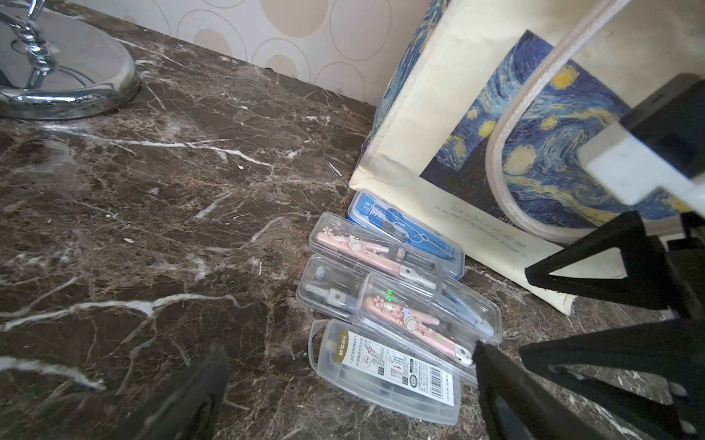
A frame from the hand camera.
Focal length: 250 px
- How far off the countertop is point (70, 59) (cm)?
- About 1.8 cm.
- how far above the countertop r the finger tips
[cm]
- About 12.2 cm.
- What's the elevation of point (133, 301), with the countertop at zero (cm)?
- About 0.0 cm.
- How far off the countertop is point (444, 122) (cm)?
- About 12.8 cm.
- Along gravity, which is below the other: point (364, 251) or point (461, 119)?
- Point (364, 251).
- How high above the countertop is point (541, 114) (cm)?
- About 17.0 cm.
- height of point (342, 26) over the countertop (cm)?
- About 8.2 cm.
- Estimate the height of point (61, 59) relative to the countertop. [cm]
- About 1.8 cm.
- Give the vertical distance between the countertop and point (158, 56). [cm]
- About 0.0 cm.
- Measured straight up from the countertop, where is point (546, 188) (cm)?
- About 11.8 cm.
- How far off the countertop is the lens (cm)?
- About 22.1 cm.
